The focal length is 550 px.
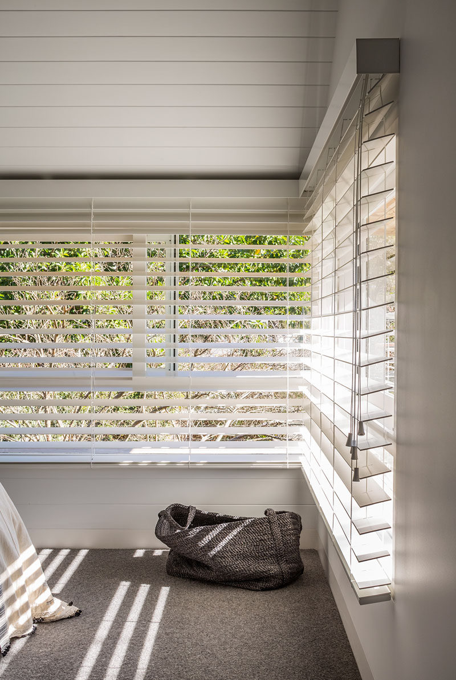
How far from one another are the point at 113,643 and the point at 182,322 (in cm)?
179

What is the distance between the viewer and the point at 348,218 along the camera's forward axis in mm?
1777

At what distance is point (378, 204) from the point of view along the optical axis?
1713 millimetres

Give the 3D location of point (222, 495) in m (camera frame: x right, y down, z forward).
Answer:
(-0.03, 0.88, 3.13)

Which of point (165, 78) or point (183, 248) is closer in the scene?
point (165, 78)

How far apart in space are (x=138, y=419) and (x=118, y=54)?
1794 millimetres

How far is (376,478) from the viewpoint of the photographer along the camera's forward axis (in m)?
1.74

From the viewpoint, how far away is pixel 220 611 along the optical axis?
241 cm

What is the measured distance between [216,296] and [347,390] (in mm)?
2291

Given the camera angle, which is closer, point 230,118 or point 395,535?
point 395,535

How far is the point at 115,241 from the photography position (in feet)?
10.8

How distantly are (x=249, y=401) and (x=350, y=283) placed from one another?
1.21 metres

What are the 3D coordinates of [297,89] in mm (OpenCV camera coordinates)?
(320, -1151, 2523)

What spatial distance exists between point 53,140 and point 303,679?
8.77ft

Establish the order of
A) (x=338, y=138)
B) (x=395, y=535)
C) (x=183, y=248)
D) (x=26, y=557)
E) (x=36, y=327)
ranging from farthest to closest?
1. (x=36, y=327)
2. (x=183, y=248)
3. (x=26, y=557)
4. (x=338, y=138)
5. (x=395, y=535)

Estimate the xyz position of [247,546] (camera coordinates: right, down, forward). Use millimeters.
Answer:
(95, 994, 2648)

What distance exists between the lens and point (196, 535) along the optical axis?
266cm

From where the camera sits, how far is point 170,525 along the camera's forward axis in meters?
2.73

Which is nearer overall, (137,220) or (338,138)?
(338,138)

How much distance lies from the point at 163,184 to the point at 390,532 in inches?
90.0

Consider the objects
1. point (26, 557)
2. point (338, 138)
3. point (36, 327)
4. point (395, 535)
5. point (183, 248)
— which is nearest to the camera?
point (395, 535)

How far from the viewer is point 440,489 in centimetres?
108

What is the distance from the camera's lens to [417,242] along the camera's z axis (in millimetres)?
1237
